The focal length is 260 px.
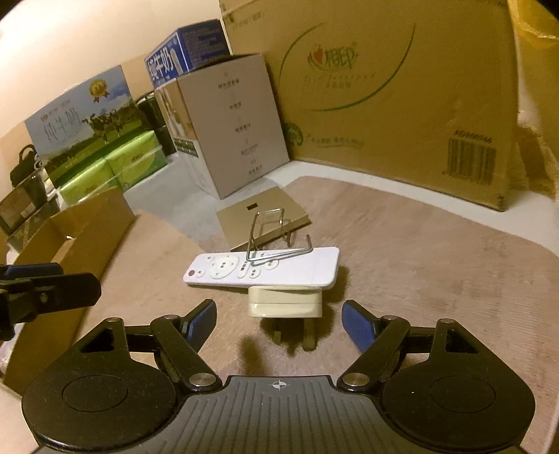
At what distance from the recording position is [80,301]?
109 mm

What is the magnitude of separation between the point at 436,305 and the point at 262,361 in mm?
133

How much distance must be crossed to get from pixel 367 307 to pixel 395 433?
149 mm

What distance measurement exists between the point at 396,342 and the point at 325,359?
98 millimetres

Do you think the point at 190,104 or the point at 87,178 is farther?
the point at 87,178

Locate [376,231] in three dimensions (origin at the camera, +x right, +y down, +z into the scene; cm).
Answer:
(9.4, -1.0, 23.9)

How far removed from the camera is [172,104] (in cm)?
29.5

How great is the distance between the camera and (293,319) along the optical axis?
189 mm

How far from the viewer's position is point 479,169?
20.5cm

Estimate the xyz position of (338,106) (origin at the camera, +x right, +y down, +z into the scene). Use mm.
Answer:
(74, -167, 287)

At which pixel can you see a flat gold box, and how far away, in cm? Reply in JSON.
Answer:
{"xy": [262, 218], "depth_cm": 28.2}

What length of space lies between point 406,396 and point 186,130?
13.93 inches

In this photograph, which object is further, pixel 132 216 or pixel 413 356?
pixel 132 216

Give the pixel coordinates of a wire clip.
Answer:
[267,238]

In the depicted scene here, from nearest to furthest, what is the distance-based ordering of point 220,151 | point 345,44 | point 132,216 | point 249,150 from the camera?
point 345,44 → point 220,151 → point 249,150 → point 132,216

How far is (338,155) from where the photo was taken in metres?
0.340

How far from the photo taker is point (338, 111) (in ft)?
0.959

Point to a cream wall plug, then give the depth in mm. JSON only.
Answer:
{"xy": [285, 304], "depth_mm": 156}

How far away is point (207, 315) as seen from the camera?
0.113 metres

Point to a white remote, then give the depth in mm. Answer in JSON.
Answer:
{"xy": [262, 268], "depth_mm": 211}

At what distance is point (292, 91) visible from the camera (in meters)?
0.320
